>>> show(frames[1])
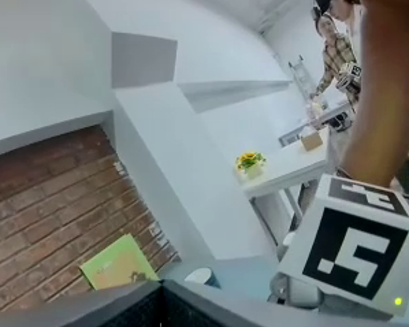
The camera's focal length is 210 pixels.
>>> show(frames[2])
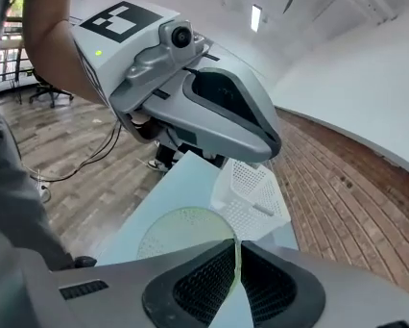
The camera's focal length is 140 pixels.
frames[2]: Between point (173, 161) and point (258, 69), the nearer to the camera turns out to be point (173, 161).
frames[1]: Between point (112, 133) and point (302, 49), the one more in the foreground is point (112, 133).
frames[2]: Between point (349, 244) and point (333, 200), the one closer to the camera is point (349, 244).
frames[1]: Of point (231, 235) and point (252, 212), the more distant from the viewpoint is point (252, 212).
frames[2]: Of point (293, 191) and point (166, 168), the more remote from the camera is point (166, 168).
